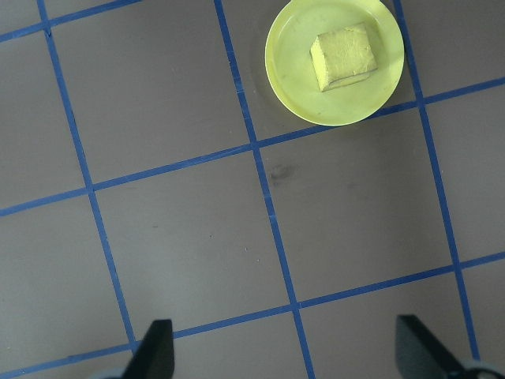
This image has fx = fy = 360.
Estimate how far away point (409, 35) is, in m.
0.497
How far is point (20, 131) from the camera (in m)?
0.517
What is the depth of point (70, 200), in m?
0.523
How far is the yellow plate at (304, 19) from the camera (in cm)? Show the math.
True size ≈ 18.2 cm
Edges: (265, 62), (402, 62)
Size in the image = 402 − 265 = 137 px
Distance = focal length × true size ÷ size in the image = 360 × 18.2 ÷ 137 = 47.8 cm
